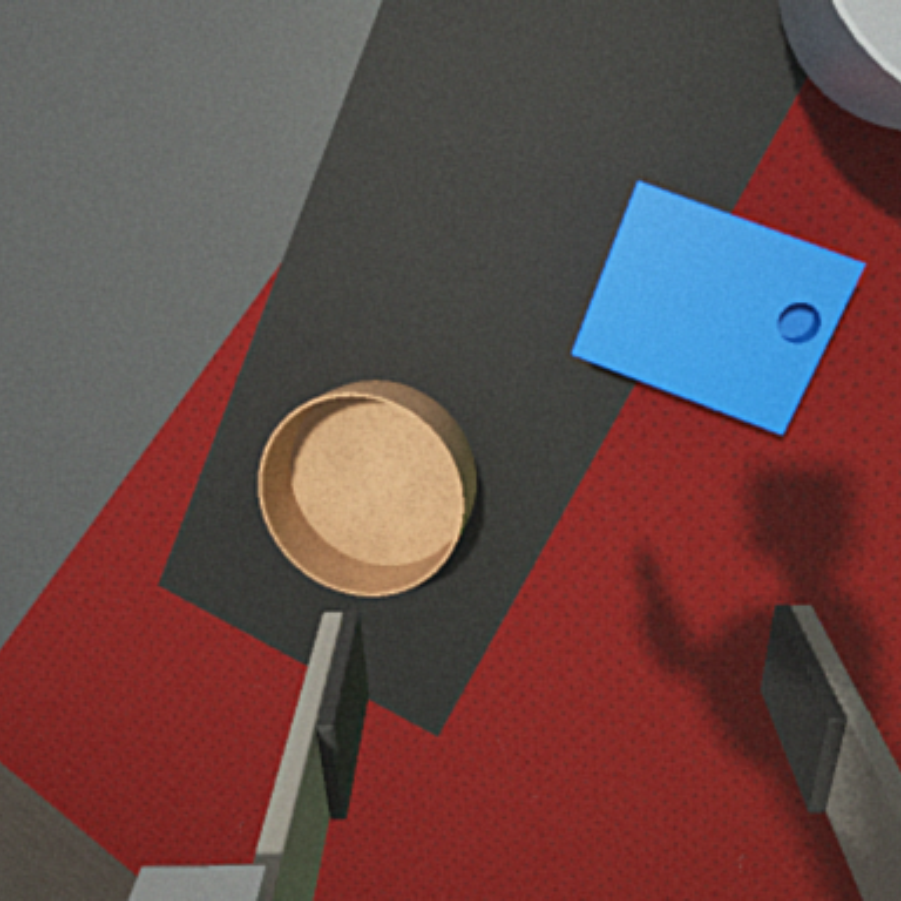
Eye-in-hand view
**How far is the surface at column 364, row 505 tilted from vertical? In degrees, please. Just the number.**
90

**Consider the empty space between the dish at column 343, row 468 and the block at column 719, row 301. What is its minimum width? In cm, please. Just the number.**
8

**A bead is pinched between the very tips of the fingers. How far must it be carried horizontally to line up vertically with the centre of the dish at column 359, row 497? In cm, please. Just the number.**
16

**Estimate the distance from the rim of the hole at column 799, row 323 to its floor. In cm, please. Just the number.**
2

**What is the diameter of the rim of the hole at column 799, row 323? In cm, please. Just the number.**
2

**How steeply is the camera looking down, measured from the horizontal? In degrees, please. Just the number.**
69

